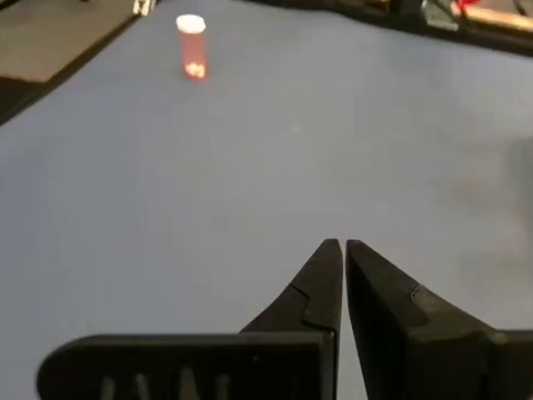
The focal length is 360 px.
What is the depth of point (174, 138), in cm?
33.2
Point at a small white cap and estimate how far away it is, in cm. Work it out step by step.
Location: (190, 22)
Endpoints: (177, 24), (204, 24)
Span in the image = 204 - 177 = 27 px
Real span ≈ 2.7 cm
Distance from the camera = focal length × real span / span in the image = 360 × 2.7 / 27 = 36.0 cm
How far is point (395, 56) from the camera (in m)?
0.503
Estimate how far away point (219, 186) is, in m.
0.300
